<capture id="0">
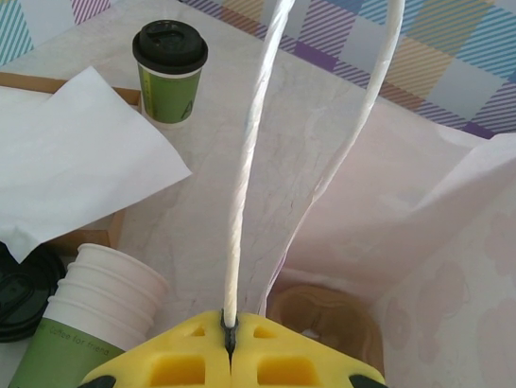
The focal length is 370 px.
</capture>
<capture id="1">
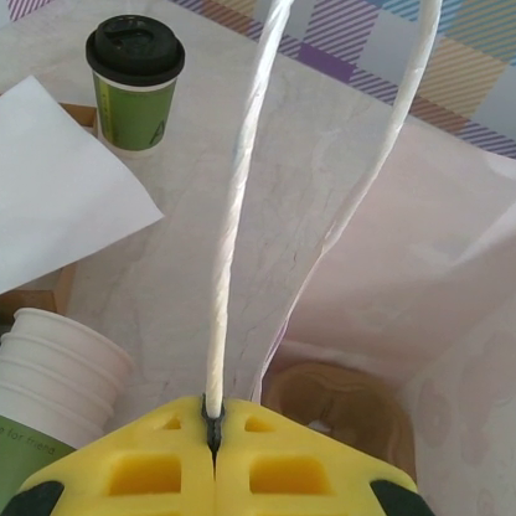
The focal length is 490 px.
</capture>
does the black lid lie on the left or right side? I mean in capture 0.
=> Left
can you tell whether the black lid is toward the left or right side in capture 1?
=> Left
